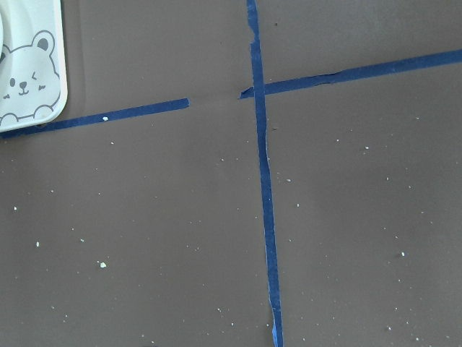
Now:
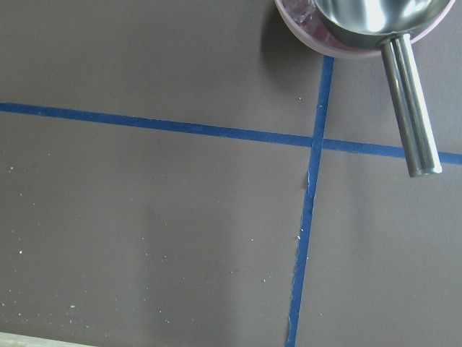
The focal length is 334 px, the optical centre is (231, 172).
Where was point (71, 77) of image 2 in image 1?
[429, 13]
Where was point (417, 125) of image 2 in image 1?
out of view
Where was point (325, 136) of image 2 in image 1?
out of view
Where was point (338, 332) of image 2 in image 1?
out of view
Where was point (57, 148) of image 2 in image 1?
[428, 107]
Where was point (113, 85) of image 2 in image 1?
out of view
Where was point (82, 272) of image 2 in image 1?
out of view
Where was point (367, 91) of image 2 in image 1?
out of view
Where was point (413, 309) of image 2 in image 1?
out of view
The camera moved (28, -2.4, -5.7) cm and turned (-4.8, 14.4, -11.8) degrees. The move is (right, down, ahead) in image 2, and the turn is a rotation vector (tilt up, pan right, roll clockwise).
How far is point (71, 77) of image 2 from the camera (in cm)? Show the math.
In image 1: (429, 13)
Lens distortion: small
With the camera's turn undone = (429, 13) rotated by (4.8, -14.4, 11.8) degrees = (361, 31)
Disparity in x = 361 - 71 = 290 px
Pixels from centre = 361 - 231 = 130 px
Depth = (focal length × move right - pixels from centre × move ahead) / disparity = (334 × 28 - 130 × (-5.7)) / 290 = (9352 - (-741)) / 290 = 10093 / 290 = 34.8 cm
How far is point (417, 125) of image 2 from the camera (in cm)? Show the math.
In image 1: out of view, so can't triangulate
Depth by eye ≈ 21.4 cm
